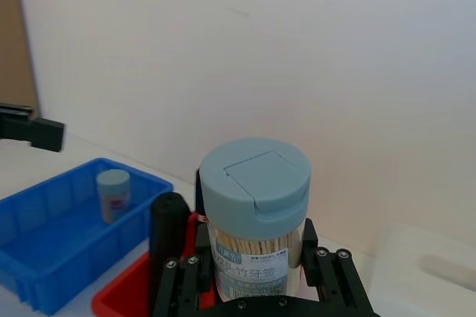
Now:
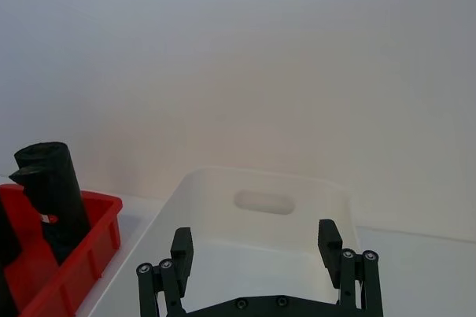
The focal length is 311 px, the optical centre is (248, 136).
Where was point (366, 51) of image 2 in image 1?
out of view
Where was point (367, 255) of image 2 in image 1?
on the gripper
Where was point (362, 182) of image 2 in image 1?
out of view
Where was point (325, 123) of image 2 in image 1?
out of view
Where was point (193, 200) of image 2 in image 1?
[383, 254]
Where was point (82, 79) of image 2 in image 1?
[288, 121]
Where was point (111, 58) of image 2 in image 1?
[321, 108]
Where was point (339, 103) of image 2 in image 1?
out of view
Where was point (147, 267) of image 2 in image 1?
on the gripper
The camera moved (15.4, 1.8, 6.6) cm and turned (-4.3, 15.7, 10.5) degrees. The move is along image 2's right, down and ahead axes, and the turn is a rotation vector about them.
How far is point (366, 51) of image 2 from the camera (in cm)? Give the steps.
In image 1: out of view, so can't triangulate
Estimated depth: about 36.1 cm
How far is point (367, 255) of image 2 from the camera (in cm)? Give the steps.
In image 1: it moves with the camera, so can't triangulate
Estimated depth: about 14.1 cm
